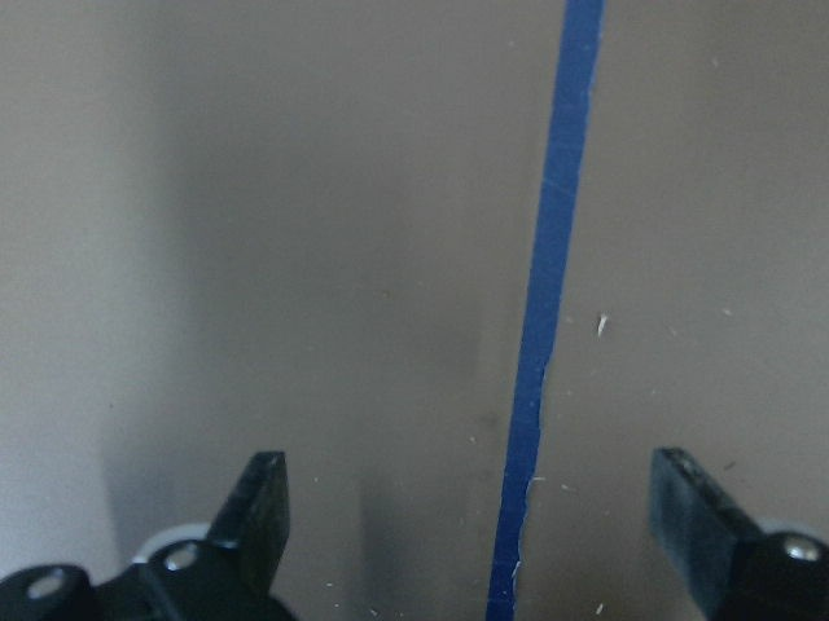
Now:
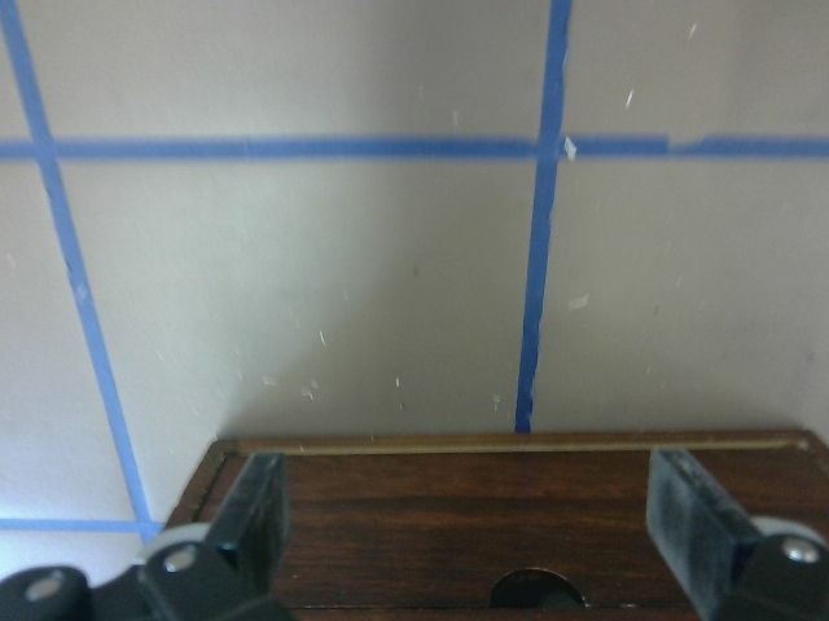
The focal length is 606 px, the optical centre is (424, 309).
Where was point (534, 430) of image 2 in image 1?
out of view
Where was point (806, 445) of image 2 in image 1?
out of view
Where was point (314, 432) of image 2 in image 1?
out of view
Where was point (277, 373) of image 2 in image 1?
out of view
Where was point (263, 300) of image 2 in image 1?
out of view
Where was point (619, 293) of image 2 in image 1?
out of view
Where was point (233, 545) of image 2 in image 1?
on the gripper
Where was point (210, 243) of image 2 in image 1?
out of view
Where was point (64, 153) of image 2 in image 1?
out of view
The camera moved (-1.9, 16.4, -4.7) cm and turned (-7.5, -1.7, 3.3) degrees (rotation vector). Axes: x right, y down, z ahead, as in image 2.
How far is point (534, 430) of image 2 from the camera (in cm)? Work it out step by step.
Match in image 1: out of view, so can't triangulate
Estimated depth ≈ 34.1 cm
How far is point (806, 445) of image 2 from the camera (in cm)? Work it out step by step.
Match in image 1: out of view, so can't triangulate
Estimated depth ≈ 32.6 cm
